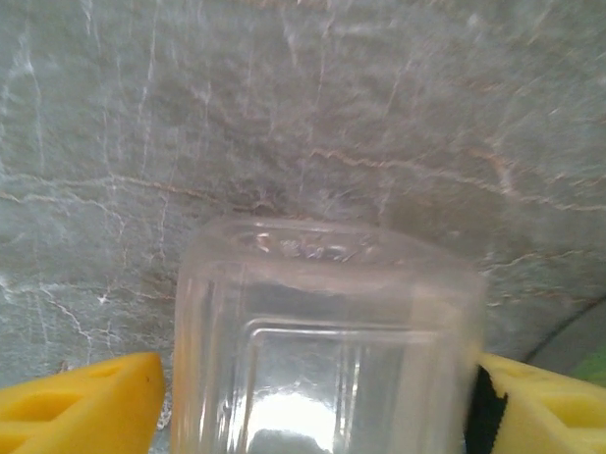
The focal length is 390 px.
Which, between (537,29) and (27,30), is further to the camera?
(537,29)

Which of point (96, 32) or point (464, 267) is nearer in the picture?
point (96, 32)

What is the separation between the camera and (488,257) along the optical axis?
0.444ft

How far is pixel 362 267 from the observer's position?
12.3 centimetres

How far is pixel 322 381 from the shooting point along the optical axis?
107 mm

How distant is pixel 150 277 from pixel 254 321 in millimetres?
35

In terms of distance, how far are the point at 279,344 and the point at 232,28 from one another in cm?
9.5

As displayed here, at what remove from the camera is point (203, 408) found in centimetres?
10.9

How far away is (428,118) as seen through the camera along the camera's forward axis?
0.129m

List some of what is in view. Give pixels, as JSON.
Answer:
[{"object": "clear square-sided plastic bottle", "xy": [325, 358]}]

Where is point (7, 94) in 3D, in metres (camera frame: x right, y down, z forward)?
(-0.084, -0.037, 0.108)

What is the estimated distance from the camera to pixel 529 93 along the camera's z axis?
0.444 ft

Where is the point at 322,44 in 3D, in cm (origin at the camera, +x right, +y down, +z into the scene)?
(0.6, -5.8, 12.2)

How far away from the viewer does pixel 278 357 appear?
10.7 centimetres

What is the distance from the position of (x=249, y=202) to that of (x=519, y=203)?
94 millimetres

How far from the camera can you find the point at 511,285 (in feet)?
0.450

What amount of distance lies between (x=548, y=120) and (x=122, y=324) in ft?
0.521

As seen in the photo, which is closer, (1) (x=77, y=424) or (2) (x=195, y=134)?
(1) (x=77, y=424)
